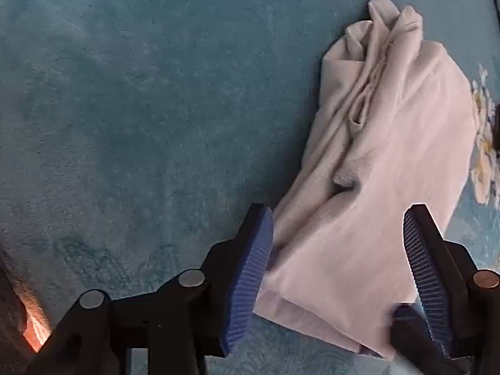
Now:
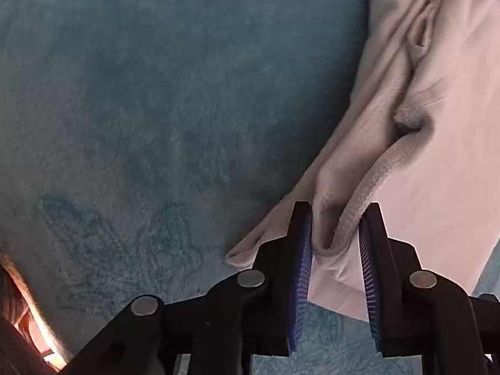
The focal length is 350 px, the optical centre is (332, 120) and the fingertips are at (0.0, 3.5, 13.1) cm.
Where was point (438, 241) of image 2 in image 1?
[375, 272]
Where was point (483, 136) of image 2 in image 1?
[414, 186]
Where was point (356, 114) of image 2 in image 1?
[305, 176]
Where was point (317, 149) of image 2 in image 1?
[276, 200]
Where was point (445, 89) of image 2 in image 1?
[375, 156]
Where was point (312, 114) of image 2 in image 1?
[272, 172]
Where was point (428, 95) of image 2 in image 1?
[360, 162]
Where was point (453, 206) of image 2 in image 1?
[387, 244]
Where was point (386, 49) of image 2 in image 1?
[331, 124]
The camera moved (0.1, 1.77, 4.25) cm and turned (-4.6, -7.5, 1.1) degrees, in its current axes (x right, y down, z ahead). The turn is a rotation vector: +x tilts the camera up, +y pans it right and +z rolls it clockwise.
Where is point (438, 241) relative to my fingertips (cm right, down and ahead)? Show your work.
Same point in image 1: (375, 272)
Lens distortion: too large to triangulate
Depth by eye ≈ 18.8 cm
Right of the camera ≈ 6.1 cm
Down from the camera ≈ 7.0 cm
From the fingertips = (right, down, depth) − fingertips = (6.1, 7.0, 18.8) − (0.0, 3.5, 13.1) = (6.1, 3.5, 5.7) cm
Between the fingers? no
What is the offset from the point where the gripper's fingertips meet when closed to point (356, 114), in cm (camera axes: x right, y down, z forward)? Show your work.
Same point in image 1: (305, 176)
Lens distortion: small
Corrected for the turn = (305, 176) rotated by (4.6, 7.5, -1.1) degrees = (352, 147)
Disparity in y = 147 − 114 = 33 px
Pixels from centre = 147 − 120 = 27 px
Depth = (focal length × move down − pixels from centre × move ahead) ÷ disparity = (350 × 1.77 − 27 × 4.25) ÷ 33 = (619.5 − 114.75) ÷ 33 = 504.75 ÷ 33 = 15.3 cm
Right of the camera = (x − centre x) × depth ÷ focal length = (356 − 332) × 15.3 ÷ 350 = 1.0 cm
Down from the camera = (y − centre y) × depth ÷ focal length = (114 − 120) × 15.3 ÷ 350 = -0.3 cm
From the fingertips = (right, down, depth) − fingertips = (1.0, -0.3, 15.3) − (0.0, 3.5, 13.1) = (1.0, -3.8, 2.2) cm
Between the fingers? no
